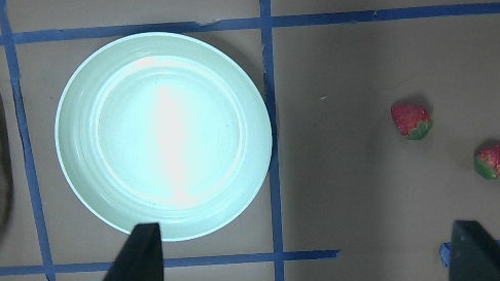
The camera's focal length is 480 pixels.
I want to know how far the plate at 163,130 is from the camera.
(1) 26.0 inches (2) 18.0 inches
2
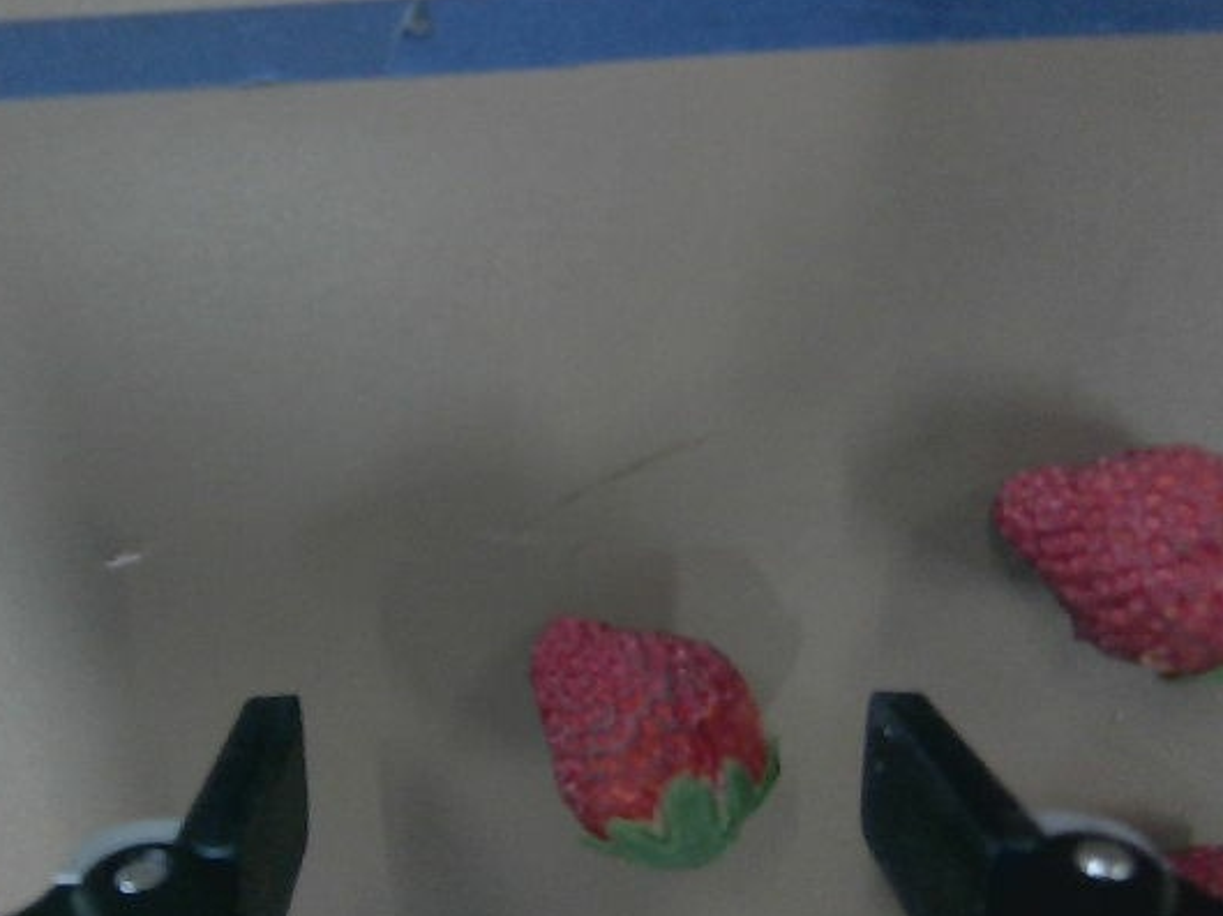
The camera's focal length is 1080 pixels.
I want to know how far the red strawberry at 663,760 is from the camera.
(1) 5.7 inches (2) 2.4 inches (3) 8.6 inches (4) 3.7 inches
1
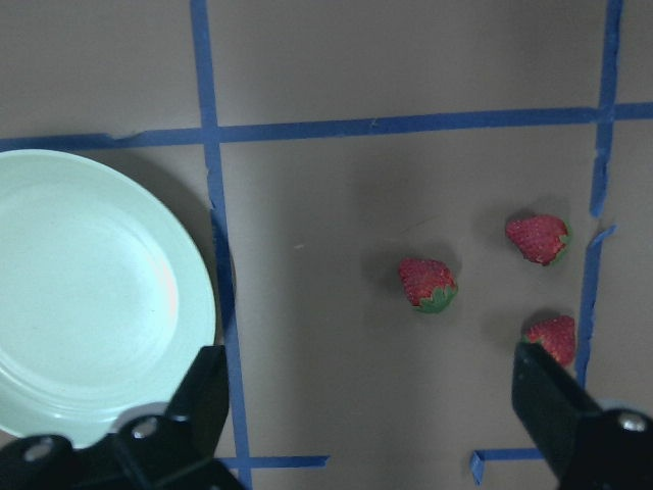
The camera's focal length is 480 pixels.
I want to know how far the plate at 107,303 is from the camera.
(1) 5.7 inches (2) 12.3 inches
2
